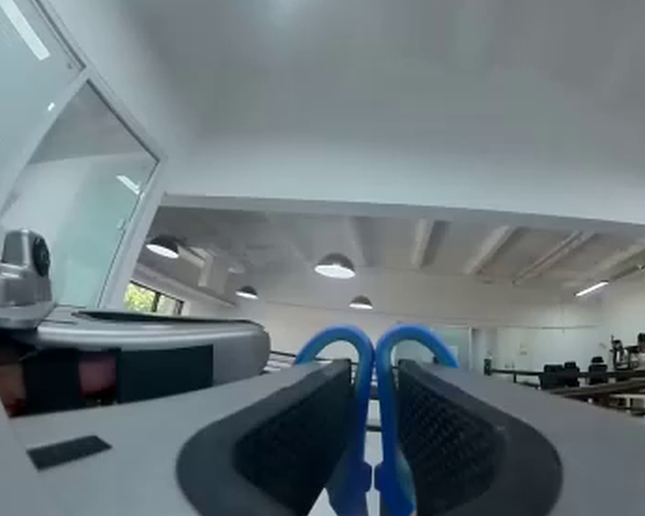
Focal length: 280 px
camera range to the point at (307, 96) - 2.39 meters
the point at (492, 354) observed depth - 6.31 meters
far object the point at (307, 187) vs the point at (462, 189) - the point at (307, 187)
more remote of the point at (473, 234) and the point at (589, 182) - the point at (473, 234)
depth of the point at (195, 174) - 2.32 meters
true distance the point at (473, 234) to the point at (492, 354) - 3.50 meters
